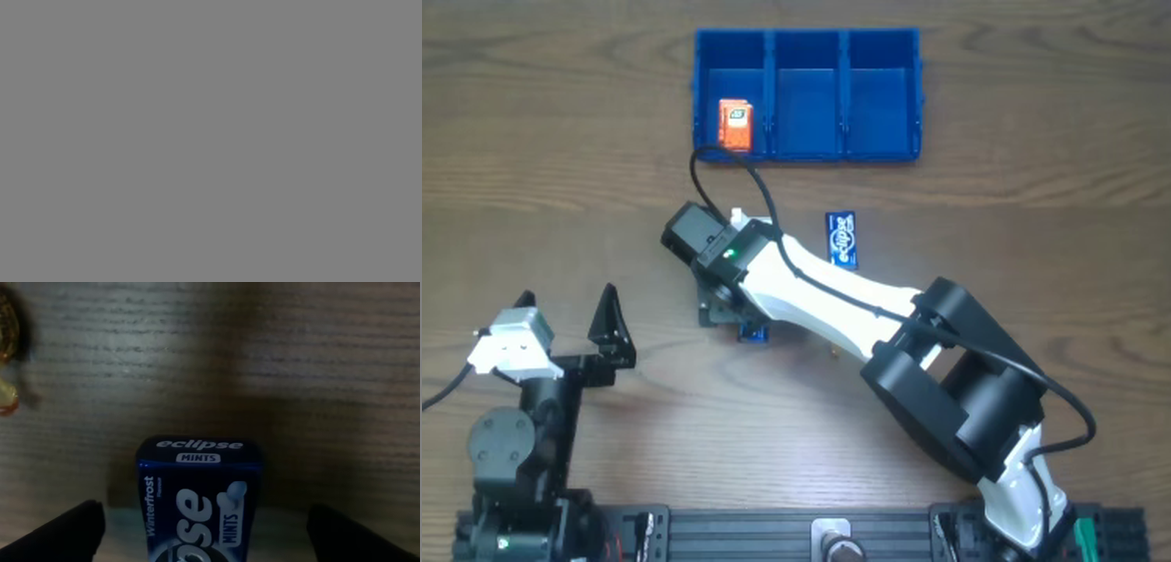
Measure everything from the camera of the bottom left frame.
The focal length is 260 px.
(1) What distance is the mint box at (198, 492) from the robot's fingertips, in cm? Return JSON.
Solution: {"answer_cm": 2.8}
